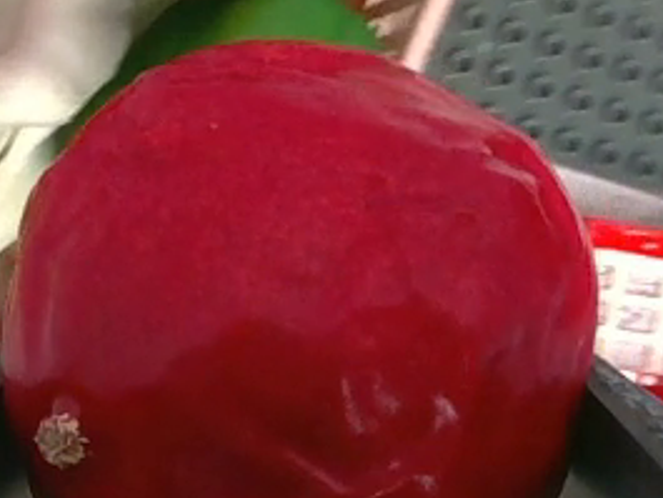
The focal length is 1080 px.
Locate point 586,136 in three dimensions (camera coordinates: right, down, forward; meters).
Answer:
(0.094, -0.042, 0.401)

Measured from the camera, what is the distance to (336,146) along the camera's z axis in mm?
112

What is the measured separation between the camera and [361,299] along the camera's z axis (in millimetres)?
105

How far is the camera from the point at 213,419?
104 millimetres

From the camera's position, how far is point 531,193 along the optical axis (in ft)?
0.390

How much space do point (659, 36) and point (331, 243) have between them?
333 mm

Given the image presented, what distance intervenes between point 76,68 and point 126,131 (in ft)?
0.500

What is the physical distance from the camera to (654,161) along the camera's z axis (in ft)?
1.325

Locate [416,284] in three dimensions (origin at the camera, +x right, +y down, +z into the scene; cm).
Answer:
(0.8, 0.3, 10.7)

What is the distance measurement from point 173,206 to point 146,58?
0.586 feet

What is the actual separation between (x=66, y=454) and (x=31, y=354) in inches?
0.44

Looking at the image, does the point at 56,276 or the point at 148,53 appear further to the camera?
the point at 148,53

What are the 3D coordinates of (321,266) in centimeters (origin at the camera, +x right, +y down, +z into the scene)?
(-0.1, 0.2, 10.5)

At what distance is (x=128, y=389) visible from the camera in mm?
106

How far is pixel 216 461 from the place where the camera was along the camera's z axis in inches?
4.09

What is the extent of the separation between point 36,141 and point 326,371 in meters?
0.190

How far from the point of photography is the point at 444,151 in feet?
0.379

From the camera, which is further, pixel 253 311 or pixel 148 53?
pixel 148 53

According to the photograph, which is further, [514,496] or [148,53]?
[148,53]

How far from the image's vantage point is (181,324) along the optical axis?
0.104m
